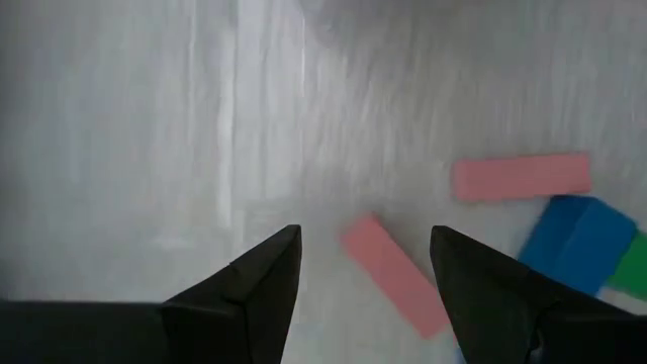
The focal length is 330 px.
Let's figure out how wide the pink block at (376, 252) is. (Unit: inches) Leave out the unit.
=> 0.9
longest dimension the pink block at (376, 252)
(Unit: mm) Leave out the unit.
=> 76
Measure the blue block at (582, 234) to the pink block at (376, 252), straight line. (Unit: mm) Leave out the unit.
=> 107
